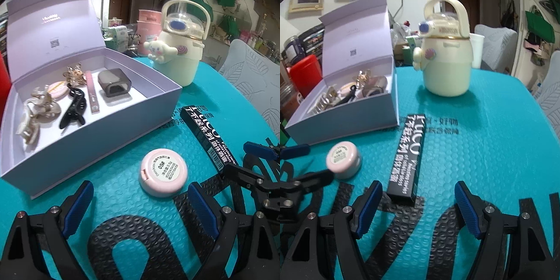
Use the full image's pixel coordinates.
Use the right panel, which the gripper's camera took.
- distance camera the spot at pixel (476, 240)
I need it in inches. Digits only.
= 3.7
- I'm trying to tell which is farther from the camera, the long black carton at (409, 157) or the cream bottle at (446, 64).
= cream bottle
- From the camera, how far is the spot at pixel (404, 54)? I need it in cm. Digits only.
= 37.0
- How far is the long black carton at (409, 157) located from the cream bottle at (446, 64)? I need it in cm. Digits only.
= 15.6
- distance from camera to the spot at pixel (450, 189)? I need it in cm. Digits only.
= 13.2
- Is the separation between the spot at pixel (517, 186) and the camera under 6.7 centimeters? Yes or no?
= No.
